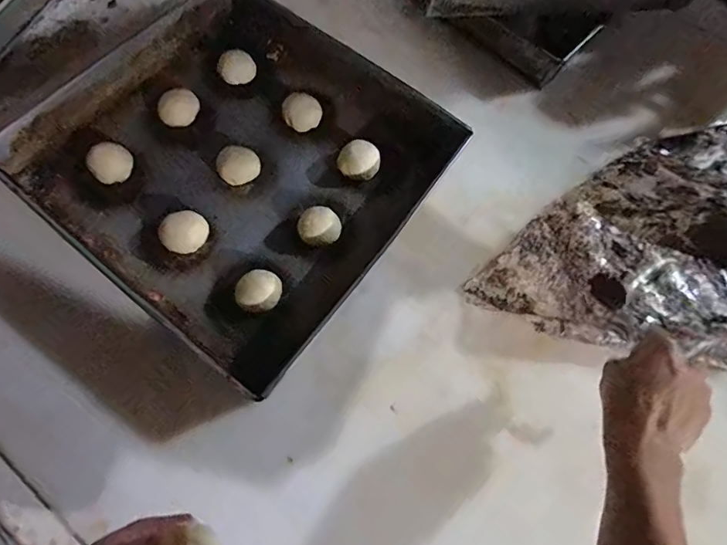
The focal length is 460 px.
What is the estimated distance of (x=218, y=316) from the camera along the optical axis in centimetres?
51.3

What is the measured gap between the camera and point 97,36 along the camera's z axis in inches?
24.25

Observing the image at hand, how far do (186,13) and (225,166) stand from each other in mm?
229

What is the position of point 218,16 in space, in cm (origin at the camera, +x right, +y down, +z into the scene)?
(-20.3, -35.7, 60.8)

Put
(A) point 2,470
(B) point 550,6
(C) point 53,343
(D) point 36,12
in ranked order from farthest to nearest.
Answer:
(B) point 550,6
(D) point 36,12
(C) point 53,343
(A) point 2,470

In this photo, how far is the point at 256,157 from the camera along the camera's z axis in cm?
57.3

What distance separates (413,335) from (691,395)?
0.247m

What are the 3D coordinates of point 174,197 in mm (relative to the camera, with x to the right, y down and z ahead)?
(-230, -91, 539)

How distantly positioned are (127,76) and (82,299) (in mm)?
291

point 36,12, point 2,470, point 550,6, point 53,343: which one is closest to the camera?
point 2,470

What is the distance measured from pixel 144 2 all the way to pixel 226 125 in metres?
0.269

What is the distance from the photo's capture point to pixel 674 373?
1.286 ft

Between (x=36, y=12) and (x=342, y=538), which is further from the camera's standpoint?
(x=36, y=12)

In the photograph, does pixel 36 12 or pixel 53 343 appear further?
pixel 36 12

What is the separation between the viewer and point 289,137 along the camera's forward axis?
1.977 feet

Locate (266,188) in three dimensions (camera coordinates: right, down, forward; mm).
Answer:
(-124, -107, 572)

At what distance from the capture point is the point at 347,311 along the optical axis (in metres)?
0.518

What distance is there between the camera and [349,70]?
62.9 centimetres

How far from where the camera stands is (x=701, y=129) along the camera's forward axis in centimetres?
69.0

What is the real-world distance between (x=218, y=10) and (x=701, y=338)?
0.733 metres

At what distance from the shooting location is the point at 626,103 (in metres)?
0.680

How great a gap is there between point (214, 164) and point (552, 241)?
436 millimetres

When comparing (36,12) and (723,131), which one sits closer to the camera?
(36,12)
